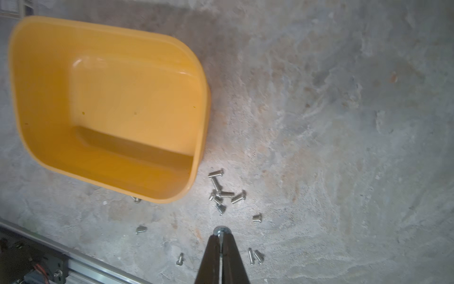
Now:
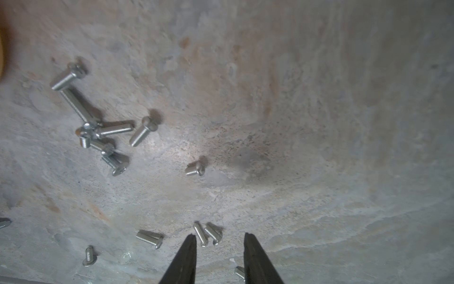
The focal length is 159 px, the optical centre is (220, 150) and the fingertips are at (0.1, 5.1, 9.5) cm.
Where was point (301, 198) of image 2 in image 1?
[309, 244]
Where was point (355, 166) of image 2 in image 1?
[335, 231]
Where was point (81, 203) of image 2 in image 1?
[191, 225]
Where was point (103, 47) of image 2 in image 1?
[233, 167]
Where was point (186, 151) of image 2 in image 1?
[254, 209]
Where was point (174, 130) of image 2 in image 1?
[251, 200]
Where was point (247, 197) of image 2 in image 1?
[280, 238]
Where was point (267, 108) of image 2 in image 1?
[294, 198]
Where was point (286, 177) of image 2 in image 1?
[301, 231]
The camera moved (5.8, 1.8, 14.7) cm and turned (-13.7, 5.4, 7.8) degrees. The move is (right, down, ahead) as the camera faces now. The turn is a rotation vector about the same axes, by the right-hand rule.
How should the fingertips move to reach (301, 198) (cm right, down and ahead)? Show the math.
Match in image 1: (309, 244)
Lens distortion: small, but non-square pixels can throw off triangulation
Depth by eye ≈ 12.1 cm
Right of the camera ≈ 6.2 cm
Down from the camera ≈ 3.4 cm
From the fingertips = (right, down, depth) − fingertips = (6.2, 3.4, 12.1) − (0.1, 5.1, 9.5) = (6.1, -1.7, 2.6) cm
Between the fingers? no
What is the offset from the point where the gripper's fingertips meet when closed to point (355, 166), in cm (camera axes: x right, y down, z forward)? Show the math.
Match in image 1: (335, 231)
Lens distortion: small
Without the rotation = (335, 231) rotated by (13.7, -5.4, -7.8) degrees = (313, 172)
Disparity in x = 313 − 355 = -42 px
Pixels from centre = 313 − 220 = 93 px
Depth = (focal length × move right − pixels from centre × move ahead) / disparity = (159 × 5.8 − 93 × 14.7) / (-42) = (922.2 − 1367.1) / (-42) = -444.9 / (-42) = 10.6 cm
Right of the camera = (x − centre x) × depth / focal length = (355 − 220) × 10.6 / 159 = 9.0 cm
Down from the camera = (y − centre y) × depth / focal length = (166 − 150) × 10.6 / 159 = 1.1 cm
From the fingertips = (right, down, depth) − fingertips = (9.0, 1.1, 10.6) − (0.1, 5.1, 9.5) = (8.9, -4.0, 1.1) cm
Between the fingers? no
